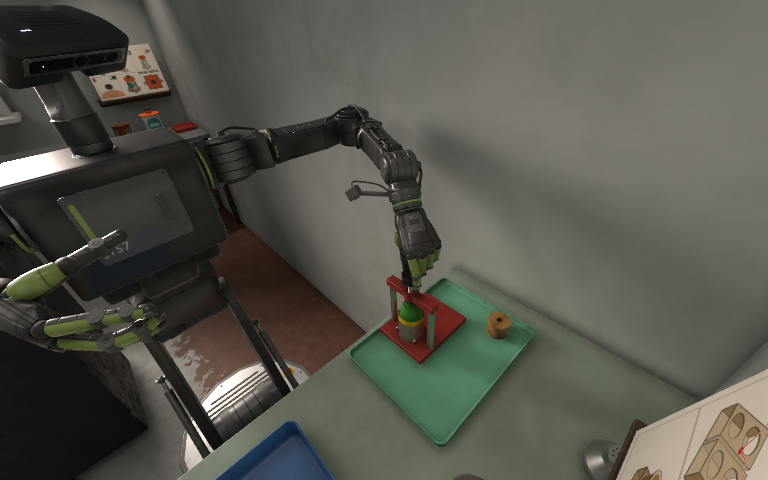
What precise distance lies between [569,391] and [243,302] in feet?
6.193

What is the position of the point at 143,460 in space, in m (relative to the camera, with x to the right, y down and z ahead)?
(-0.999, 0.916, 1.333)

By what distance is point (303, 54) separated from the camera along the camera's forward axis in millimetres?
1101

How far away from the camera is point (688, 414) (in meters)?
0.291

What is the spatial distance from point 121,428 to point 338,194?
52.39 inches

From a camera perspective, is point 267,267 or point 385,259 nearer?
point 385,259

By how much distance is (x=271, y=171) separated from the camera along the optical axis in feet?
5.900

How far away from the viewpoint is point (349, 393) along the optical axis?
2.240ft

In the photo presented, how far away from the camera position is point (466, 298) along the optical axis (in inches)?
34.56

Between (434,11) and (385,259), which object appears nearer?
(434,11)

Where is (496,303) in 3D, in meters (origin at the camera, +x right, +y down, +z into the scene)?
(0.302, 0.171, 0.862)

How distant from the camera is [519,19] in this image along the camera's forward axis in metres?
0.577

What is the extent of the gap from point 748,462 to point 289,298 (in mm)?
2042

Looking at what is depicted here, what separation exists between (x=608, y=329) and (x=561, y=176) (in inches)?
14.25

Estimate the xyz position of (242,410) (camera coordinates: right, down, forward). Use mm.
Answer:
(-490, 590, 1111)

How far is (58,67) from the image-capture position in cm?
46.3

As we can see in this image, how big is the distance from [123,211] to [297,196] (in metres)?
1.107

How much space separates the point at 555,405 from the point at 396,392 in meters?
0.316

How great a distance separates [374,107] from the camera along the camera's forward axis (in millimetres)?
955

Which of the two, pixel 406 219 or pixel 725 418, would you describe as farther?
pixel 406 219

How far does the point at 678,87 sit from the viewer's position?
1.528 feet

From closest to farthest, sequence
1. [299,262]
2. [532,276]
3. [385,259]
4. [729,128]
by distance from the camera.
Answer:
1. [729,128]
2. [532,276]
3. [385,259]
4. [299,262]

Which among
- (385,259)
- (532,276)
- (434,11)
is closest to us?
(434,11)
